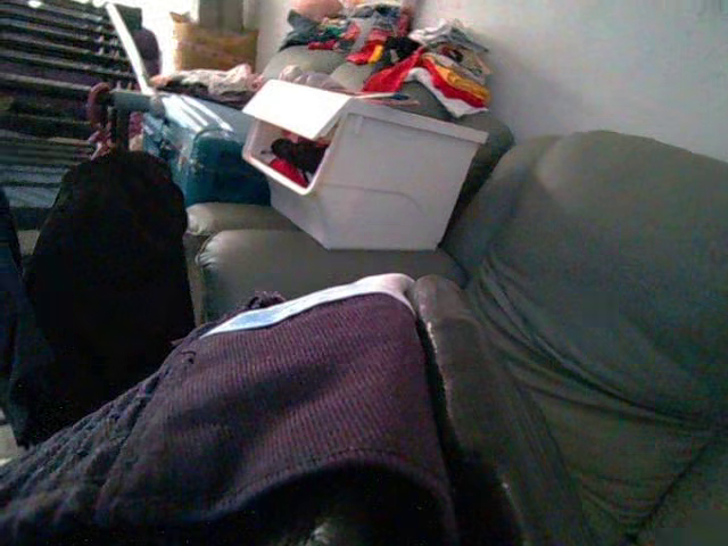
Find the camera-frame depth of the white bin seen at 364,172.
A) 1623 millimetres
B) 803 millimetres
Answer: B
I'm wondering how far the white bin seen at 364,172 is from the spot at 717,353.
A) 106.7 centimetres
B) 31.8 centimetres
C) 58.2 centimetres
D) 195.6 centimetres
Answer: C
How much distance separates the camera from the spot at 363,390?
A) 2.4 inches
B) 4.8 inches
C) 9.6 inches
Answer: A
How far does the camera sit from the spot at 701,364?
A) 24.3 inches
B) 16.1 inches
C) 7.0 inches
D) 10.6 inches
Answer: A
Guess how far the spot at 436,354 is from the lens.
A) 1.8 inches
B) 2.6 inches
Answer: B
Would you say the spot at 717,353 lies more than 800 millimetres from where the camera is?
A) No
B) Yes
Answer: A
